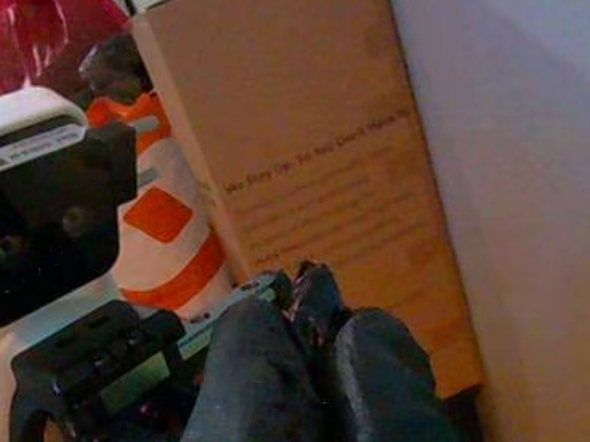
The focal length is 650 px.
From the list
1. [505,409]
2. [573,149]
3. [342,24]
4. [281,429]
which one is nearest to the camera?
[281,429]

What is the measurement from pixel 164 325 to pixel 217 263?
559mm

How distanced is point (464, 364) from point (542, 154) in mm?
240

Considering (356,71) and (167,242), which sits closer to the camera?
(356,71)

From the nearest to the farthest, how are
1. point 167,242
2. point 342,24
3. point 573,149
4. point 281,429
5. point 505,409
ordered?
1. point 281,429
2. point 573,149
3. point 342,24
4. point 505,409
5. point 167,242

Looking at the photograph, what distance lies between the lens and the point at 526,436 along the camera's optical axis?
0.56 meters

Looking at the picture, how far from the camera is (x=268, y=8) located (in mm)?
471

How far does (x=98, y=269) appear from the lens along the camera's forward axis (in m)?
0.17

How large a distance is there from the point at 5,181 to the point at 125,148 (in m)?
0.04

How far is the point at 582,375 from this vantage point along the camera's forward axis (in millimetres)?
450

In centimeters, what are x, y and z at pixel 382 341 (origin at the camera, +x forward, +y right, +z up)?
(8.1, 1.1, -1.5)

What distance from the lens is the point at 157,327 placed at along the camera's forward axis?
158mm

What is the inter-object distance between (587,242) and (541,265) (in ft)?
0.18

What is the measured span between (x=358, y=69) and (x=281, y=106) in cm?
6.4

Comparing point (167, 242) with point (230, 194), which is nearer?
point (230, 194)

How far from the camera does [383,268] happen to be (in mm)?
530

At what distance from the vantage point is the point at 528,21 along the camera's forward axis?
1.201ft

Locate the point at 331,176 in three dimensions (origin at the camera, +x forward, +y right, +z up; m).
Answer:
(0.506, 0.026, 0.033)

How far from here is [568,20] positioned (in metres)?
0.34

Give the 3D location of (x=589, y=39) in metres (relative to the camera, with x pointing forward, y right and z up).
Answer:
(0.330, 0.141, 0.087)

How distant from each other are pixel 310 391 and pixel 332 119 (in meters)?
0.44

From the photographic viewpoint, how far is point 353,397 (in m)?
0.07
